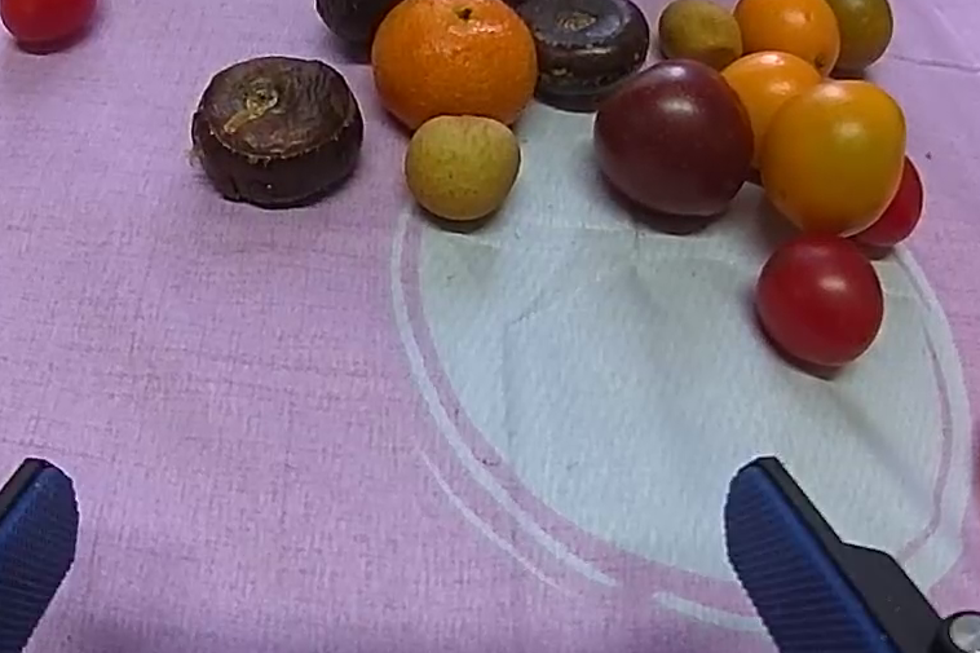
<question>which one is shorter in length in real life, the yellow-green fruit at (463, 158) or the dark brown round fruit at (277, 122)?</question>
<answer>yellow-green fruit</answer>
<question>in the image, relative to the dark brown round fruit at (277, 122), is the yellow-green fruit at (463, 158) left or right?</question>
<answer>right</answer>
